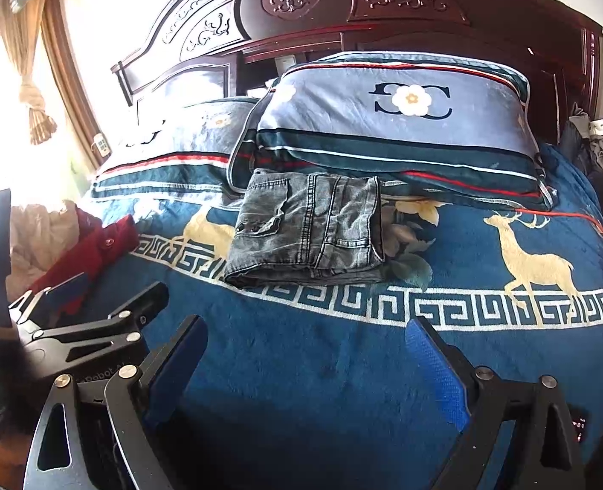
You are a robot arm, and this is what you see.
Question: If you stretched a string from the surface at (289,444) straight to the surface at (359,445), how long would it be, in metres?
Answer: 0.070 m

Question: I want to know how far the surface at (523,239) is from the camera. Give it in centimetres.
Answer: 31.0 cm

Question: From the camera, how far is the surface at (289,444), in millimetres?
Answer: 207 mm

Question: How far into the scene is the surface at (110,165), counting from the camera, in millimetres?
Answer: 671 mm

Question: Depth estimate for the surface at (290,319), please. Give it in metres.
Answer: 0.316 m

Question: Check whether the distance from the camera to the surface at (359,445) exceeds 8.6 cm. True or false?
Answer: true

